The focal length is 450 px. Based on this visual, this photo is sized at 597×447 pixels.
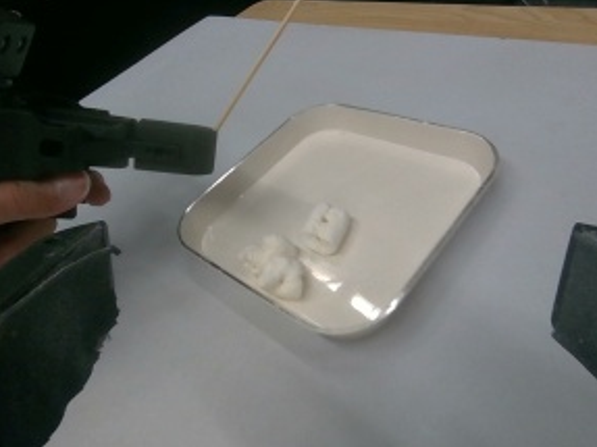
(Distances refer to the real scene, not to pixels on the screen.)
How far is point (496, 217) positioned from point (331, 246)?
87 mm

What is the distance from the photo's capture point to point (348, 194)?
279 mm

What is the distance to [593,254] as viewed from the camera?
7.8 centimetres

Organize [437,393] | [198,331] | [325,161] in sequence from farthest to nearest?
[325,161]
[198,331]
[437,393]

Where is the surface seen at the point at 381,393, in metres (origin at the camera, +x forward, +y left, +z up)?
(0.192, -0.035, -0.072)

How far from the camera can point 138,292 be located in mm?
272

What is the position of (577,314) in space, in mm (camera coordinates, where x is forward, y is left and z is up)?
(82, -50, -16)

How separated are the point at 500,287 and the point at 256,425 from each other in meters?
0.126

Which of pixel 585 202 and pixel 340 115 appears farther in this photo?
pixel 340 115

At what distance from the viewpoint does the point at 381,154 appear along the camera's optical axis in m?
0.295

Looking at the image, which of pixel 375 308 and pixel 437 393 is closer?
pixel 437 393

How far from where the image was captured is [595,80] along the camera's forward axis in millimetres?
289

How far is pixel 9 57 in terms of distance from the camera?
7.91 inches

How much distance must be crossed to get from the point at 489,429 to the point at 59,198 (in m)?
0.200

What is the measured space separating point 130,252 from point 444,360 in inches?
8.20

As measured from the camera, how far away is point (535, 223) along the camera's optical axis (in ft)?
0.748

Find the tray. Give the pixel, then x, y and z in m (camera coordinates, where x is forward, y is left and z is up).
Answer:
[454, 150], at (0.269, -0.092, 0.043)

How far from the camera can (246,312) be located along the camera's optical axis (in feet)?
0.787
